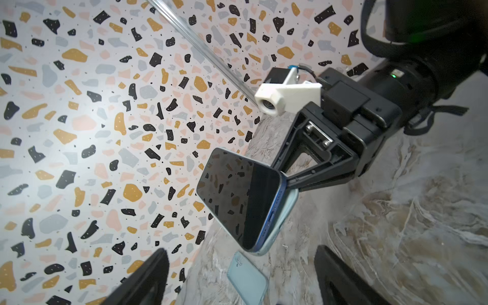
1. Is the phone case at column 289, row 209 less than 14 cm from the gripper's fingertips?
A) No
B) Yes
B) Yes
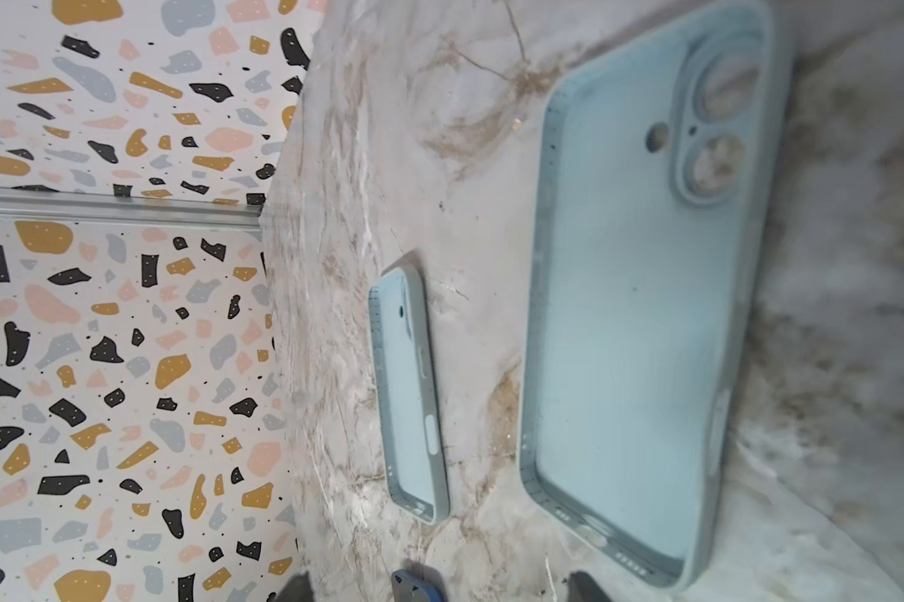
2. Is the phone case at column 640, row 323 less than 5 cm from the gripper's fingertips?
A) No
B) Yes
A) No
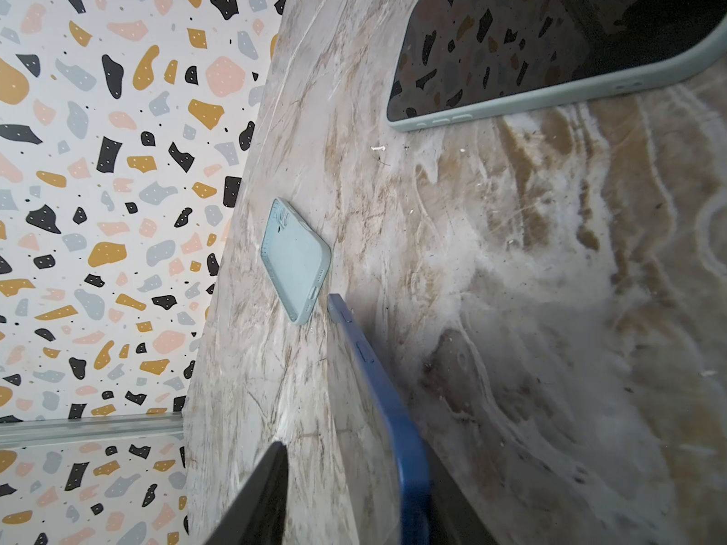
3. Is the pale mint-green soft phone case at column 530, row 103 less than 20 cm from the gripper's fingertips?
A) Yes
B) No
A) Yes
